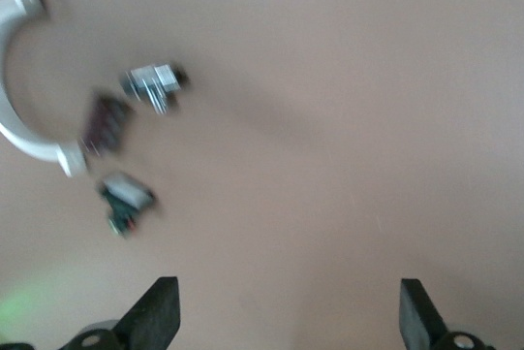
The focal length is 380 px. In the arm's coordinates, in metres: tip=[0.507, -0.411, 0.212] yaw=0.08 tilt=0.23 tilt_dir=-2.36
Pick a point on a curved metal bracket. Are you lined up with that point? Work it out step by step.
Curved metal bracket: at (22, 3)
Where the gripper would land: (340, 169)
Gap right in the image: about -0.316 m
Gap up in the image: about 0.167 m
Image right, in the arm's axes = (cos(yaw), sin(yaw)) = (cos(0.08), sin(0.08)) = (0.997, 0.080)
Image up, in the arm's axes = (-sin(yaw), cos(yaw)) = (-0.080, 0.997)
Move = gap right * image right + gap up * image up = -0.316 * (0.997, 0.080) + 0.167 * (-0.080, 0.997) = (-0.328, 0.141) m
Goal = tip + move = (0.507, -0.411) + (-0.328, 0.141) = (0.179, -0.270) m
Length of the move = sqrt((-0.328)^2 + 0.141^2) = 0.357 m
Lined up (within 0.02 m)? 0.357 >= 0.02, so no
